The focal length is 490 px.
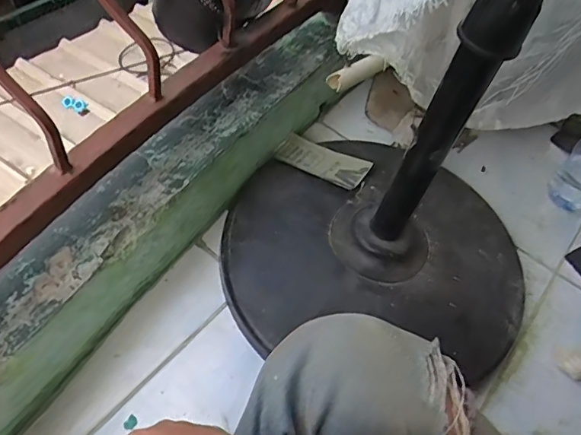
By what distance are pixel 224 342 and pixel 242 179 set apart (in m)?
0.215

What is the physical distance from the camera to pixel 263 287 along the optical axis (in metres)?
0.580

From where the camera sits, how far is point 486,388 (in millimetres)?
575

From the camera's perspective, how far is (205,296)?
60.4 cm

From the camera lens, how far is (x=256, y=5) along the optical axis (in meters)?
0.690

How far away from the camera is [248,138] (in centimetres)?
62.7

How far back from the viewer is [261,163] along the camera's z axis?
68.4 cm

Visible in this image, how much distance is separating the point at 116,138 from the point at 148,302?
8.22 inches

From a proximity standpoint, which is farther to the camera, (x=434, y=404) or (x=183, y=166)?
(x=183, y=166)

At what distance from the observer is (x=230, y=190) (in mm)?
646

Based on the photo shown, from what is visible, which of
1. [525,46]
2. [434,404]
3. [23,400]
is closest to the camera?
[434,404]

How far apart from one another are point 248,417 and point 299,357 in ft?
0.195

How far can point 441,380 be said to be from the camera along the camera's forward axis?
35.7 centimetres

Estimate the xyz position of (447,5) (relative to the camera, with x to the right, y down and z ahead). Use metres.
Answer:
(0.173, -0.234, 0.543)

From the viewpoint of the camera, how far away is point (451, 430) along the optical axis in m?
0.337

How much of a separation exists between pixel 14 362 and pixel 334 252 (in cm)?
34.9

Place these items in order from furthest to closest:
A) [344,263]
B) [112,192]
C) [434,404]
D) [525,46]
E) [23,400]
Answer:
[525,46]
[344,263]
[112,192]
[23,400]
[434,404]

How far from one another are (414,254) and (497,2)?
1.042ft

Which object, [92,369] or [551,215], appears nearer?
[92,369]

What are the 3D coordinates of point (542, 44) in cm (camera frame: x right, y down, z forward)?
(33.2, -22.8, 64.8)

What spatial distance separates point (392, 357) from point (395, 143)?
48.4cm

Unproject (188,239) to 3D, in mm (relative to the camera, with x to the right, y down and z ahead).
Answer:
(-129, 29, 629)

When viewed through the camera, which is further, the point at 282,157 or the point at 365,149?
the point at 365,149
